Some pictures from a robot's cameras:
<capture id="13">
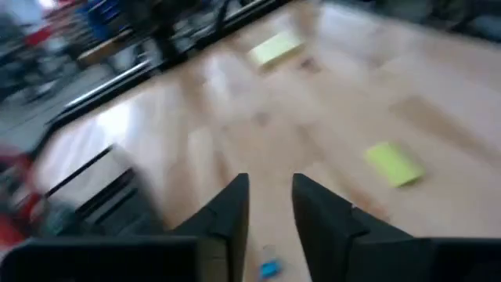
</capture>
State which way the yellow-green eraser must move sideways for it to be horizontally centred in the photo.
Left.
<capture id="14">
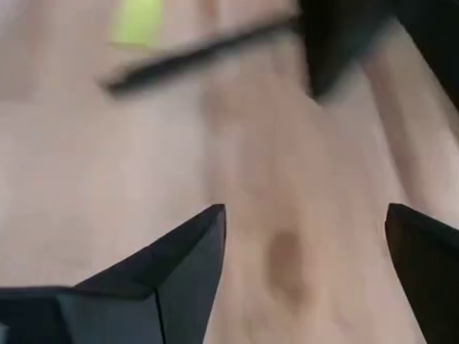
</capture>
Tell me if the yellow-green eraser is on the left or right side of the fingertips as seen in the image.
Left.
